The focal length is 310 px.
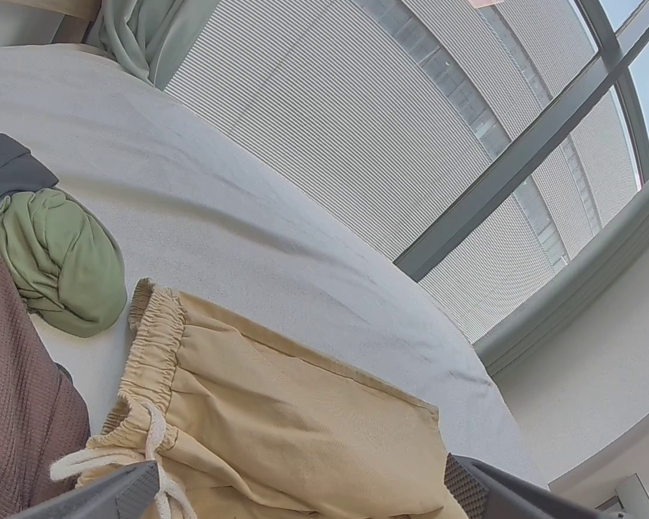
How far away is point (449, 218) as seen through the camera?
4.681 ft

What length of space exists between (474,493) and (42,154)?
0.453 m

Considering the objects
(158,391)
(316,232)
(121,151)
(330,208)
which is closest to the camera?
(158,391)

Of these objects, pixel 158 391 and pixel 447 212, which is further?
pixel 447 212

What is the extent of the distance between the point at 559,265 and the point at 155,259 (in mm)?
2028

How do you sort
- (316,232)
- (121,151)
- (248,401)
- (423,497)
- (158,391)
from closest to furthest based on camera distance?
(158,391), (248,401), (423,497), (121,151), (316,232)

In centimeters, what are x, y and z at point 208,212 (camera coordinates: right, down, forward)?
(-17.0, -7.3, 43.7)

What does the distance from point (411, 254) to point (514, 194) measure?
57.9 centimetres

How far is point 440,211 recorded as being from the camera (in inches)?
57.55

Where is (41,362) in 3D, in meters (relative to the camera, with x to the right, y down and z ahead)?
(-0.167, 0.055, 0.129)

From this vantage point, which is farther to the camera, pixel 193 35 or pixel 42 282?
pixel 193 35

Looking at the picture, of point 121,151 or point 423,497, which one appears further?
point 121,151

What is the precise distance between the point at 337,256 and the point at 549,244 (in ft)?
4.756

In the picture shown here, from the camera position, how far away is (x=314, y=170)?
49.13 inches

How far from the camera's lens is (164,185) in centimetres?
41.0

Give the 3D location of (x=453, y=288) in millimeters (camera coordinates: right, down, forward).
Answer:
(679, 140, 1564)

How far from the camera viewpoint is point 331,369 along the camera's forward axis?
362 mm

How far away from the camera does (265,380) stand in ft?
0.602

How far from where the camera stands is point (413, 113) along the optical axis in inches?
47.21

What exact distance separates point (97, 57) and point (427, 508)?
1.160m

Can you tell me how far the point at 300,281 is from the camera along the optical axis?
49.5 cm

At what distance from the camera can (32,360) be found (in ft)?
0.411

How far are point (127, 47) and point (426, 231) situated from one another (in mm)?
1406
